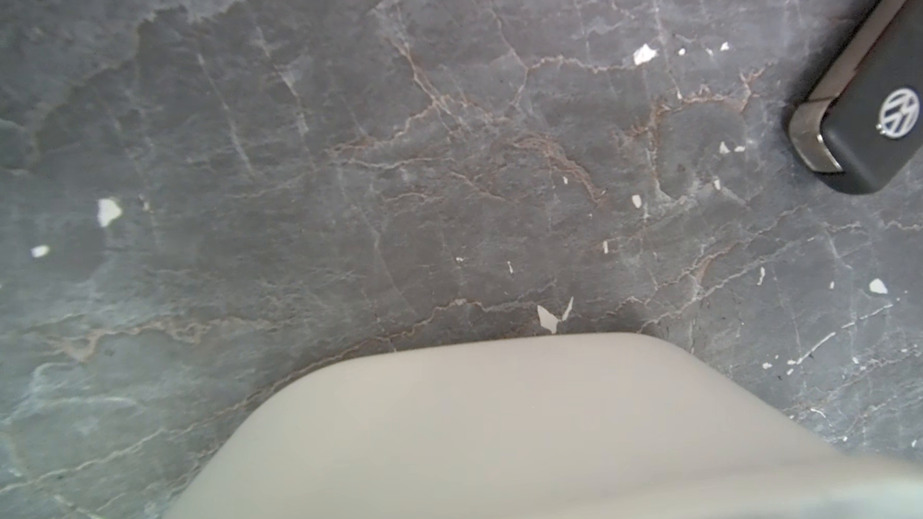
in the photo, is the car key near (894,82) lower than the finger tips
no
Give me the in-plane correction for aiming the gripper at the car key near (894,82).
right: 10.4 centimetres; up: 7.5 centimetres
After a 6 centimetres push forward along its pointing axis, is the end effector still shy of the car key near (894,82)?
no
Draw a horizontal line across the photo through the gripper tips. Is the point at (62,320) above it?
yes
